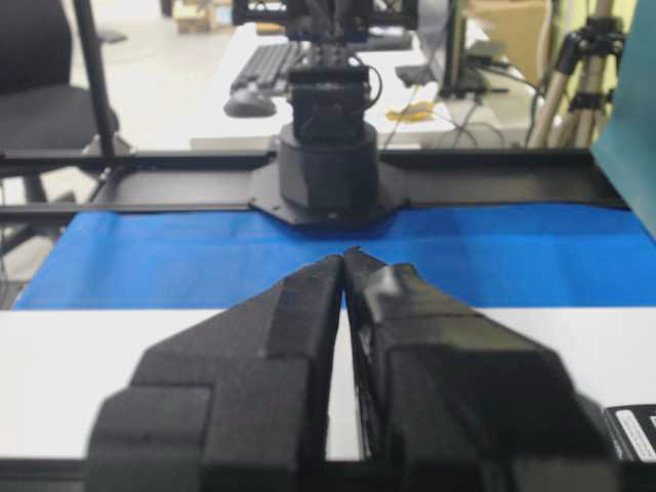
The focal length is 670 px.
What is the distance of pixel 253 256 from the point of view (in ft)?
2.332

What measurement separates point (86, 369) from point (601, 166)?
0.648 metres

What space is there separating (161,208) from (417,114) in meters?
0.594

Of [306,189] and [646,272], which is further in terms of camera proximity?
[306,189]

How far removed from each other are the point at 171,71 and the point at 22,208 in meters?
3.229

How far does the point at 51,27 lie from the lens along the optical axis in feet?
6.177

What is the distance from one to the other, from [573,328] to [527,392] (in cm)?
44.0

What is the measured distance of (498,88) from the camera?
4.411ft

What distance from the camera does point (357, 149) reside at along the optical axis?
0.722 m

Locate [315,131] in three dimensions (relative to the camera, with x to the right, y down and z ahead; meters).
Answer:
(-0.009, -0.134, 0.718)

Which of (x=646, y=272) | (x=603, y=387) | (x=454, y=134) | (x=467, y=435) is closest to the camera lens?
(x=467, y=435)

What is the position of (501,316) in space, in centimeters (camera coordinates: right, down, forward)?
(13.2, 4.5, 49.6)

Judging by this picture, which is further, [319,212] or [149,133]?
[149,133]

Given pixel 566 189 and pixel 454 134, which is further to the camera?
pixel 454 134

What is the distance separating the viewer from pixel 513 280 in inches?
24.77

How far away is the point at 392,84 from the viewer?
1.385 m

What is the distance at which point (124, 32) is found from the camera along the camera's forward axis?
465.8 cm

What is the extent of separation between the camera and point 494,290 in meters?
0.614

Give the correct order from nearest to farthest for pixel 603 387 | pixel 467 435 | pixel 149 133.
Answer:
pixel 467 435 → pixel 603 387 → pixel 149 133

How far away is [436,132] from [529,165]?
29.1 centimetres

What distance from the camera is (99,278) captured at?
0.675 meters

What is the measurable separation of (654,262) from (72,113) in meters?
1.528

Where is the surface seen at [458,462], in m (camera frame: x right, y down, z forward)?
(0.016, 0.024, 0.078)
